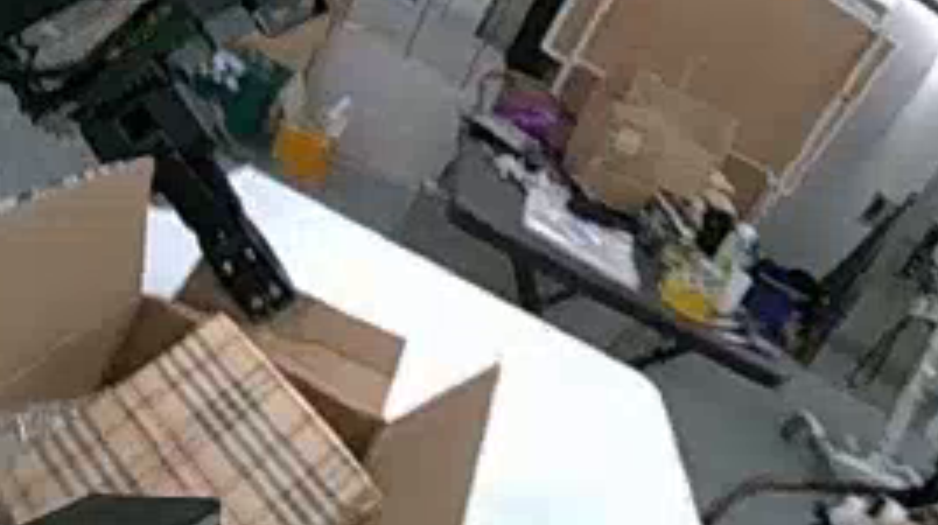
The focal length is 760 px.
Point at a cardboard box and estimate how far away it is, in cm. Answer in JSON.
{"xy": [652, 138], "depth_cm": 188.2}
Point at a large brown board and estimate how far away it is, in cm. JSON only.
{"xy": [719, 22], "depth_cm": 351.8}
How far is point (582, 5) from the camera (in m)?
3.47
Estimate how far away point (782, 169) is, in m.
3.77
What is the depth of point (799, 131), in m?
3.71
